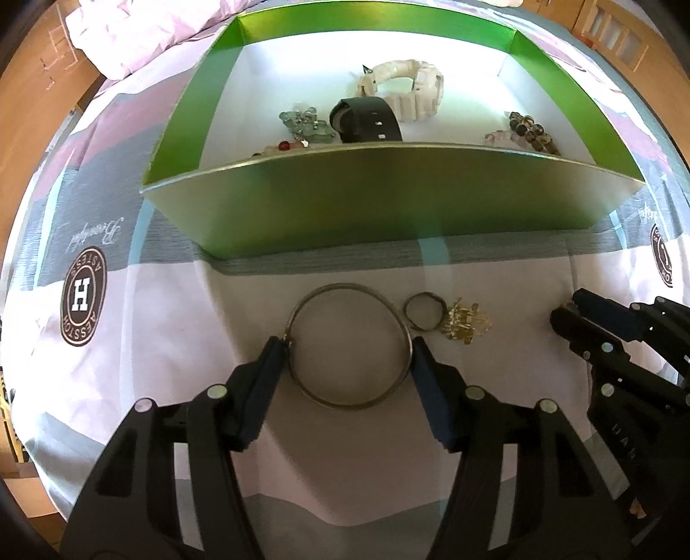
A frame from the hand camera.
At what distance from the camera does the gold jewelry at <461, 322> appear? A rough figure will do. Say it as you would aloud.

twelve centimetres

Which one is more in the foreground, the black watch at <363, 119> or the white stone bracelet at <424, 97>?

the black watch

